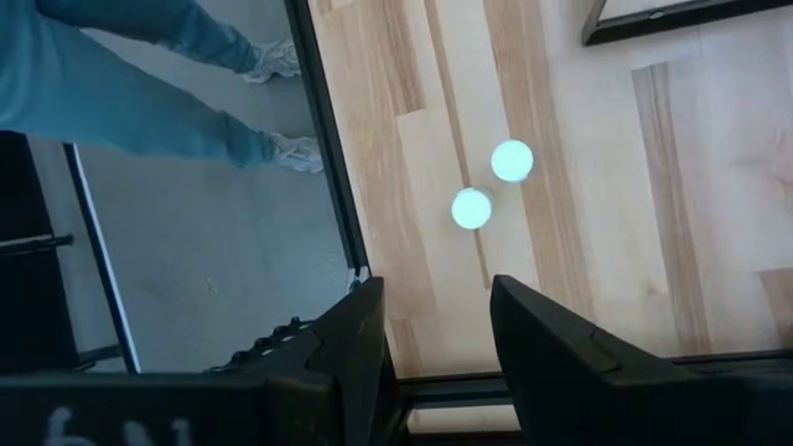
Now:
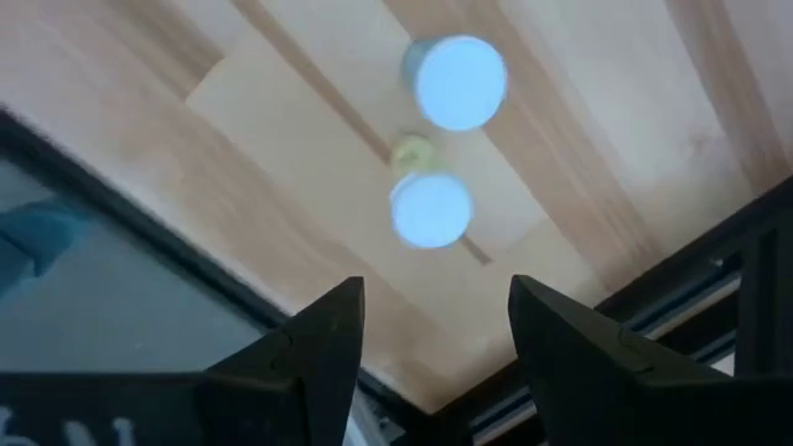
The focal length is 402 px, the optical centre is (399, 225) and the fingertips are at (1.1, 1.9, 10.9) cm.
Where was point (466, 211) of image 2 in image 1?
[486, 216]
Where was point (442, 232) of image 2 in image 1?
[471, 219]
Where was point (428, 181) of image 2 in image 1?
[476, 193]
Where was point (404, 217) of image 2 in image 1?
[457, 203]
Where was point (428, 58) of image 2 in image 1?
[505, 142]
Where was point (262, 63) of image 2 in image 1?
[438, 119]
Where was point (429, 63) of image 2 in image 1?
[502, 139]
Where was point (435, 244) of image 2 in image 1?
[464, 225]
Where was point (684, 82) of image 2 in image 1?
[651, 244]
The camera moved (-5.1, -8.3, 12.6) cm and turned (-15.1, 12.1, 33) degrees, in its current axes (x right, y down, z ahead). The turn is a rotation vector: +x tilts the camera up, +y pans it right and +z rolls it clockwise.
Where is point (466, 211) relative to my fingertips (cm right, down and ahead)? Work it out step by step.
Same point in image 1: (486, 216)
Lens distortion: small
Corrected for the turn = (486, 216) rotated by (15.1, -12.1, -33) degrees = (356, 89)
Shift in y = 89 - 211 = -122 px
Pixels from centre = 89 - 225 = -136 px
Depth = (focal length * move down - pixels from centre * move ahead) / shift = (402 * (-8.3) - (-136) * 12.6) / (-122) = (-3336.6 - (-1713.6)) / (-122) = -1623 / (-122) = 13.3 cm
Right of the camera = (x - centre x) * depth / focal length = (466 - 399) * 13.3 / 402 = 2.2 cm
Down from the camera = (y - centre y) * depth / focal length = (211 - 225) * 13.3 / 402 = -0.5 cm
From the fingertips = (right, down, depth) - fingertips = (2.2, -0.5, 13.3) - (1.1, 1.9, 10.9) = (1.1, -2.4, 2.4) cm
Would closing now pinch that exact spot? no
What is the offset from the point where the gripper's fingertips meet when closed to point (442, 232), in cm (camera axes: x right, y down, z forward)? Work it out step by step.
Same point in image 1: (471, 219)
Lens distortion: small
Corrected for the turn = (471, 219) rotated by (15.1, -12.1, -33) degrees = (345, 100)
Shift in y = 100 - 232 = -132 px
Pixels from centre = 100 - 225 = -125 px
Depth = (focal length * move down - pixels from centre * move ahead) / shift = (402 * (-8.3) - (-125) * 12.6) / (-132) = (-3336.6 - (-1575)) / (-132) = -1761.6 / (-132) = 13.3 cm
Right of the camera = (x - centre x) * depth / focal length = (442 - 399) * 13.3 / 402 = 1.4 cm
Down from the camera = (y - centre y) * depth / focal length = (232 - 225) * 13.3 / 402 = 0.2 cm
From the fingertips = (right, down, depth) - fingertips = (1.4, 0.2, 13.3) - (1.1, 1.9, 10.9) = (0.3, -1.7, 2.4) cm
Would closing now pinch that exact spot? no
